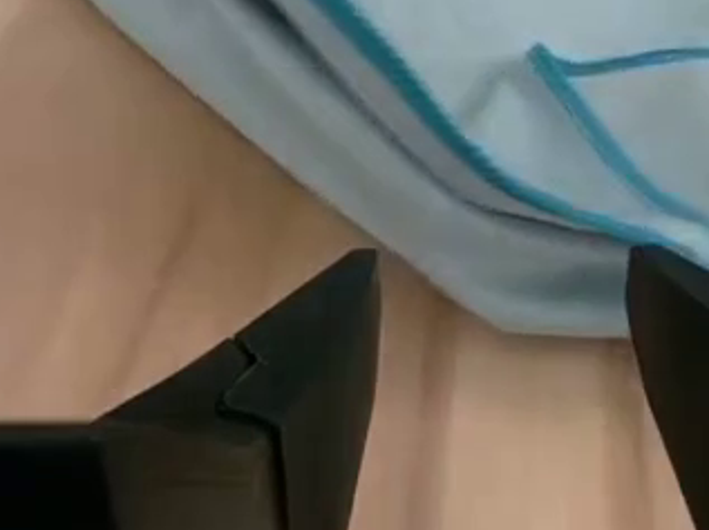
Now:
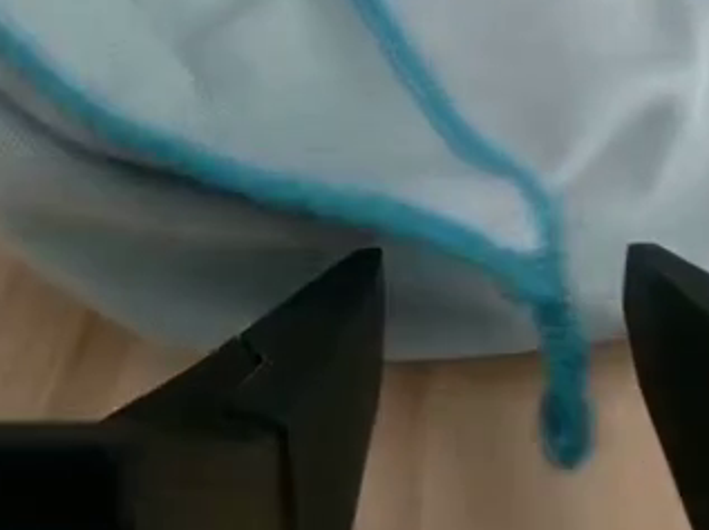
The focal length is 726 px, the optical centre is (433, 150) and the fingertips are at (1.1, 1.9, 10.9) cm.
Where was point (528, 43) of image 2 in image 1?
[682, 118]
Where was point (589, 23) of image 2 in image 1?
out of view
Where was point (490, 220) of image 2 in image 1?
[695, 246]
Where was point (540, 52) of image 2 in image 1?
[692, 125]
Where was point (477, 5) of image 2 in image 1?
[644, 88]
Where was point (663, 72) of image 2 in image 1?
out of view
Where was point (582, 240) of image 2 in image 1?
out of view
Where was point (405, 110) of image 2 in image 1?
[603, 174]
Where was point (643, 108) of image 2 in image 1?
out of view
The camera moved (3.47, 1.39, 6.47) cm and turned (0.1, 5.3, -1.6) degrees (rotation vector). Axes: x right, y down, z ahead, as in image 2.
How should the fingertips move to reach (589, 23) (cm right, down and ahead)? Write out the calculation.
Match in image 1: out of view, so can't triangulate
Depth ≈ 16.2 cm
Right of the camera = (x − centre x) × depth ÷ focal length = (589 − 433) × 16.2 ÷ 726 = 3.5 cm
Down from the camera = (y − centre y) × depth ÷ focal length = (23 − 150) × 16.2 ÷ 726 = -2.8 cm
Offset = (right, down, depth) − fingertips = (3.5, -2.8, 16.2) − (1.1, 1.9, 10.9) = (2.4, -4.7, 5.3) cm
Between the fingers? no
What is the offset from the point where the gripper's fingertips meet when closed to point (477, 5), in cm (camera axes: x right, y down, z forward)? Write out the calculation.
Match in image 1: (644, 88)
Lens distortion: small
Without the rotation = (644, 88) rotated by (-0.1, -5.3, 1.6) degrees = (574, 95)
Disparity in x = 574 − 477 = 97 px
Pixels from centre = 574 − 433 = 141 px
Depth = (focal length × move right − pixels from centre × move ahead) ÷ disparity = (726 × 3.47 − 141 × 6.47) ÷ 97 = (2519.22 − 912.27) ÷ 97 = 1606.95 ÷ 97 = 16.6 cm
Right of the camera = (x − centre x) × depth ÷ focal length = (477 − 433) × 16.6 ÷ 726 = 1.0 cm
Down from the camera = (y − centre y) × depth ÷ focal length = (5 − 150) × 16.6 ÷ 726 = -3.3 cm
Offset = (right, down, depth) − fingertips = (1.0, -3.3, 16.6) − (1.1, 1.9, 10.9) = (-0.1, -5.2, 5.7) cm
Between the fingers? no
